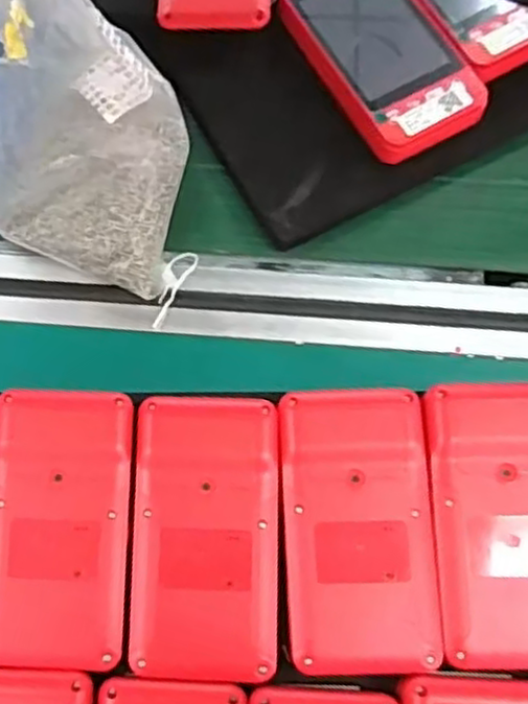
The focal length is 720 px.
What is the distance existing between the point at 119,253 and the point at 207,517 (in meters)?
0.155

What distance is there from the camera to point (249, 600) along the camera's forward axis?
0.974ft

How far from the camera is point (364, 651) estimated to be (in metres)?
0.299

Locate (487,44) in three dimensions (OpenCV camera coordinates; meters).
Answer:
(0.115, -0.161, 0.436)

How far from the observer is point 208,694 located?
0.283 m

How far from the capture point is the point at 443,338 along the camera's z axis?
407 millimetres

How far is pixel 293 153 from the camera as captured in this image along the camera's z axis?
424 millimetres

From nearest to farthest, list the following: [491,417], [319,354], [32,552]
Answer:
[32,552] → [491,417] → [319,354]

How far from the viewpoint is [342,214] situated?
418mm

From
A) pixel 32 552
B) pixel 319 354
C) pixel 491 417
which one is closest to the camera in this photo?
pixel 32 552

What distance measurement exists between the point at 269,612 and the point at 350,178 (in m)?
0.241

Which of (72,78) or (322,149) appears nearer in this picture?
(72,78)

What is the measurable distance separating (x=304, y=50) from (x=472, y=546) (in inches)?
11.02

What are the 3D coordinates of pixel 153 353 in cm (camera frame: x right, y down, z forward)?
(-6.2, 0.1, 39.5)

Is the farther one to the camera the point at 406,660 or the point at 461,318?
the point at 461,318

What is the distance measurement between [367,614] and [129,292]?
20.3 cm

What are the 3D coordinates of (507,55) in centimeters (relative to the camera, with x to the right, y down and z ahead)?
(12.5, -15.4, 43.6)

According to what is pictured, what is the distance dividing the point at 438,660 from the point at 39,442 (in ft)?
0.631

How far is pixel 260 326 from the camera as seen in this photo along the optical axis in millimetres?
396

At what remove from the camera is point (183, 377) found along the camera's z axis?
397 millimetres

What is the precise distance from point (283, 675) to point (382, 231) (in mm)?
244

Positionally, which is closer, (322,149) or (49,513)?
(49,513)

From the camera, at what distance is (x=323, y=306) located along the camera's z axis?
15.94 inches
